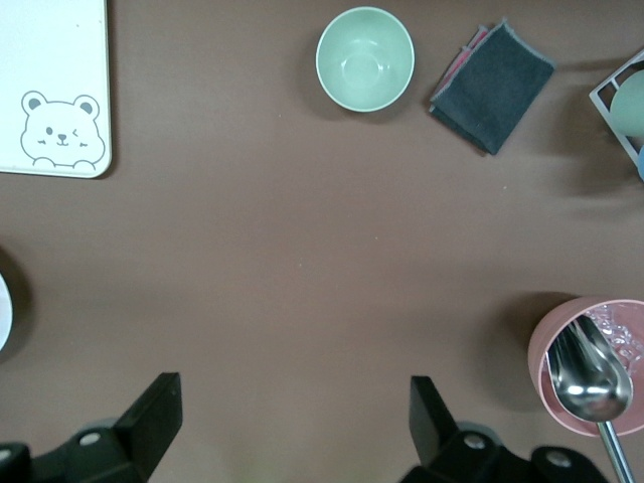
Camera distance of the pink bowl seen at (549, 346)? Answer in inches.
21.7 in.
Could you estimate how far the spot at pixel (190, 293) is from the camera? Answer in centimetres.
57.8 cm.
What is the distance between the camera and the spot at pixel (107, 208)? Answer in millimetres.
555 mm.
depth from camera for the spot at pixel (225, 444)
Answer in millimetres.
623 mm.
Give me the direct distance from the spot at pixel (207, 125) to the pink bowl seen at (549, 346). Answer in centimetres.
57.3 cm.
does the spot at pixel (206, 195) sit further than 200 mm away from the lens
Yep.
